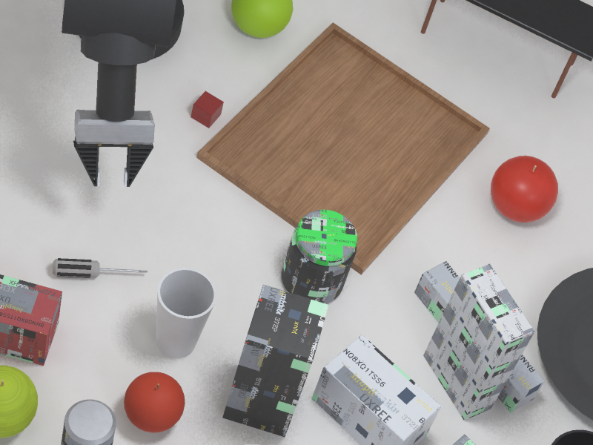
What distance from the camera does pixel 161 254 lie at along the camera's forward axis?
2.030 metres

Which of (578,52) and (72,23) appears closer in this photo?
(72,23)

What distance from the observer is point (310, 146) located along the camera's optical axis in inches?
84.90

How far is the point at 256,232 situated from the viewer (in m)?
2.072

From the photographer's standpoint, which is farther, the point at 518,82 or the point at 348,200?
the point at 518,82

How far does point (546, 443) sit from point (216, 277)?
0.434 metres

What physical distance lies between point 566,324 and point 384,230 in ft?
0.821

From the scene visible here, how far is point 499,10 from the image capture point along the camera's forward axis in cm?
220.3

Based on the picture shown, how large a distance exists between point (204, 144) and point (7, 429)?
48.8cm

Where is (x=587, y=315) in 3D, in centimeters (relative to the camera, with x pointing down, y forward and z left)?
(11.4, 208.2, -35.6)

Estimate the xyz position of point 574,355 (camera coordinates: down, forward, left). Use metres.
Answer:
(0.160, 2.047, -0.334)

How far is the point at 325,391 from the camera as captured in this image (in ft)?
6.308

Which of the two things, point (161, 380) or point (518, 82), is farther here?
point (518, 82)

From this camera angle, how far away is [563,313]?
2.068 metres

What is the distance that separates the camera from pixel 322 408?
1.949m

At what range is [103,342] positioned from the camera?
1.950 meters

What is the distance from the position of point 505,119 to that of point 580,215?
16.8cm

